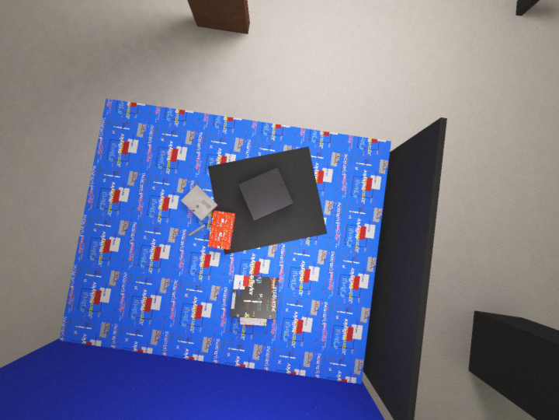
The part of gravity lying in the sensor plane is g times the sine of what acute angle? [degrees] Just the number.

4

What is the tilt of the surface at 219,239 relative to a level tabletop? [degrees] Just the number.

0

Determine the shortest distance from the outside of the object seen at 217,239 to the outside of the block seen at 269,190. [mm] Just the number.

55

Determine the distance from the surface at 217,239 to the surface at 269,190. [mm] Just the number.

266

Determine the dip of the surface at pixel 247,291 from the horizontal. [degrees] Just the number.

19

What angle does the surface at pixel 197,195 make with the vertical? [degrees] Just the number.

90

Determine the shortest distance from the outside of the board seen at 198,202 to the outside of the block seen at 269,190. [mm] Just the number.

104

